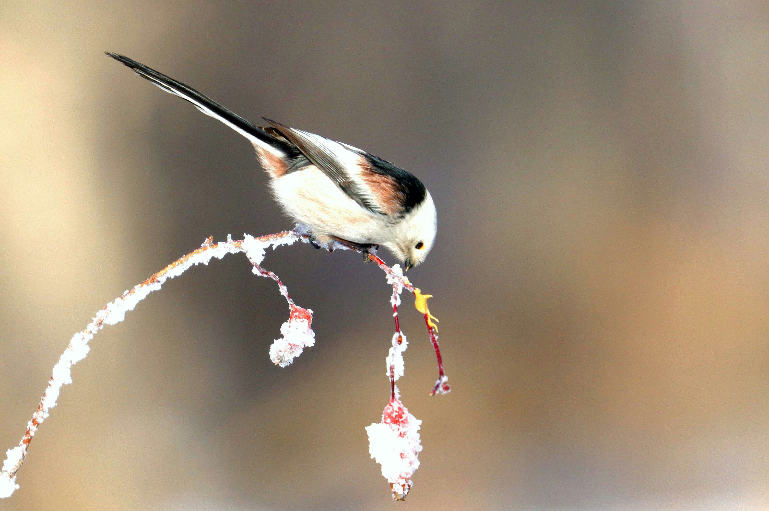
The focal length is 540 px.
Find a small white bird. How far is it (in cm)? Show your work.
Location: (328, 182)
Edges: (109, 55), (432, 244)
Size in pixels = √((432 − 109)² + (244 − 55)²) = 374 px
Real size ≈ 13.8 cm
Depth = focal length × real size ÷ size in pixels = 540 × 13.8 ÷ 374 = 19.9 cm
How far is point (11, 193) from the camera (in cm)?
26.9
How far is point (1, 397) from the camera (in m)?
0.271
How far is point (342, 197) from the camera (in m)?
0.194
